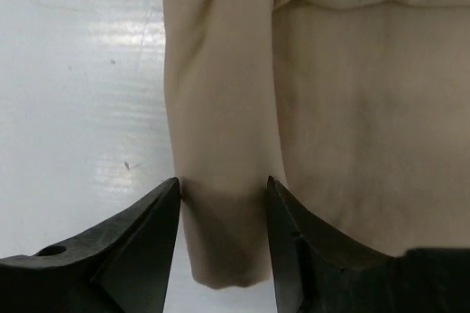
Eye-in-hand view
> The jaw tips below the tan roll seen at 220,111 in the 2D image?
Yes.
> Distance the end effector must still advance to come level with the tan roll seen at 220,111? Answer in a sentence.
The forward distance from the fingertips along the approach axis to the tan roll seen at 220,111 is 0.5 inches.
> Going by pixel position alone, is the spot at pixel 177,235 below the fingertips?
Yes.
